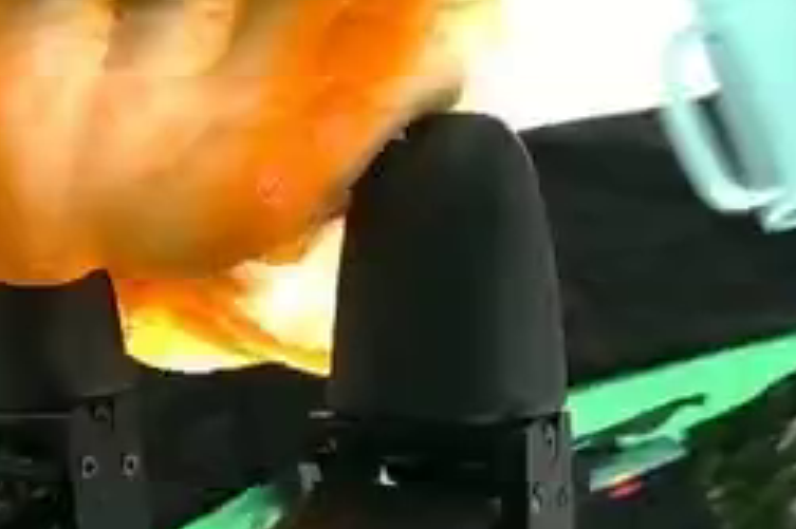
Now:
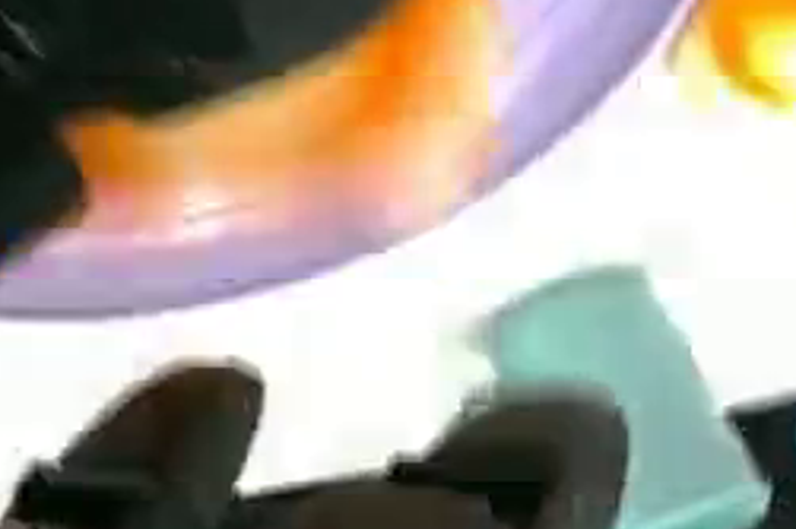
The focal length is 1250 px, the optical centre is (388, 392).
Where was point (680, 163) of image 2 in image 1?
out of view
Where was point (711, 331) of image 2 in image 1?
out of view
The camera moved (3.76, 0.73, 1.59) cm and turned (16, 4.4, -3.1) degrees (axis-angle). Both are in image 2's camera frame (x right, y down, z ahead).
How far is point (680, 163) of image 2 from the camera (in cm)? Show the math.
In image 1: out of view, so can't triangulate
Estimated depth ≈ 38.8 cm
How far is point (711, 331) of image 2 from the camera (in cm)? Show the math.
In image 1: out of view, so can't triangulate
Estimated depth ≈ 54.7 cm
